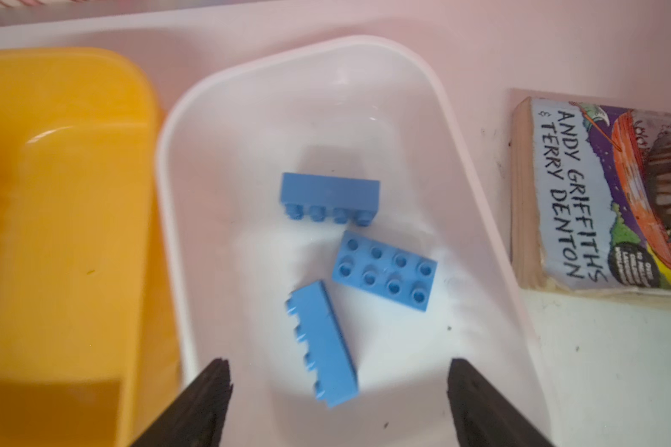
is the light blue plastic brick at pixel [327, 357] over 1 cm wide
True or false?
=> True.
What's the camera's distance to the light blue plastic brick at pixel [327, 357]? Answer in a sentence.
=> The range from the camera to the light blue plastic brick at pixel [327, 357] is 16.3 cm.
